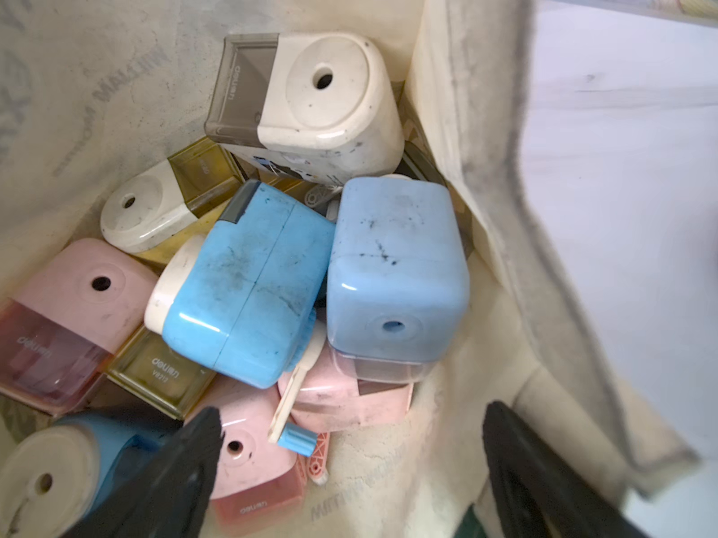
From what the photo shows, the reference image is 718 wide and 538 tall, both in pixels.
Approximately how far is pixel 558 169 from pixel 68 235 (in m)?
0.347

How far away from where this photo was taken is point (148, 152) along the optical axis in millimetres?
165

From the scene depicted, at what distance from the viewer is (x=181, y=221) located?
0.172 meters

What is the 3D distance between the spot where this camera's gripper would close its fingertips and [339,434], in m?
0.134

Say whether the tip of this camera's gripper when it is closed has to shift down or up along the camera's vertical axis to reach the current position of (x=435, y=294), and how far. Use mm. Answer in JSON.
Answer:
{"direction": "up", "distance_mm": 39}

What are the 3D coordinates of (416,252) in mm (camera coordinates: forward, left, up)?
(107, -20, 6)

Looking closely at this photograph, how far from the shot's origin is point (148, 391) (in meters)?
0.156

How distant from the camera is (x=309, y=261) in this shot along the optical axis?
0.137m

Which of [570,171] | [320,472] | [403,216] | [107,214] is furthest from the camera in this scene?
[570,171]

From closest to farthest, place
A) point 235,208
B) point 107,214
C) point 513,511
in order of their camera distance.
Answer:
1. point 513,511
2. point 235,208
3. point 107,214

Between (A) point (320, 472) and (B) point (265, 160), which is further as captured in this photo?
(A) point (320, 472)

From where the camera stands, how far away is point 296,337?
0.127 meters

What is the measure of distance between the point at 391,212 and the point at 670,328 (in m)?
0.227

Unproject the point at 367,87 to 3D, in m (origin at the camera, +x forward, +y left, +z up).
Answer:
(0.115, -0.003, 0.066)

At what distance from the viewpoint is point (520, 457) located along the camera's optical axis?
80 mm

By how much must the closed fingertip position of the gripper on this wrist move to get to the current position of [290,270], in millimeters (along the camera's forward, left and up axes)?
(36, 28, 47)

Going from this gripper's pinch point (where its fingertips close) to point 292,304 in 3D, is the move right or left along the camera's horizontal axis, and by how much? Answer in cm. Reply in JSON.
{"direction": "left", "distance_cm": 2.6}

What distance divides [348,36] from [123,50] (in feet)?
0.318

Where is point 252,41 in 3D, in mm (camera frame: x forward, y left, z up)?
(132, 49, 97)

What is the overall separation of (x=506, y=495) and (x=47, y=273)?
0.735 ft

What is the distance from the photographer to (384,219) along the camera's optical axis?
0.114 meters

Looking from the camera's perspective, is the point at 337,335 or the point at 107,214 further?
the point at 107,214

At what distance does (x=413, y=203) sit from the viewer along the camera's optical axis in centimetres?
12.0

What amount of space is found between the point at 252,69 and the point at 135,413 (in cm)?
18.8

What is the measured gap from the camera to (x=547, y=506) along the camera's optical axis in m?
0.071

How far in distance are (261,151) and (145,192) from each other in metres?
0.087

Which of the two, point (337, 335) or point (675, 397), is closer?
point (337, 335)
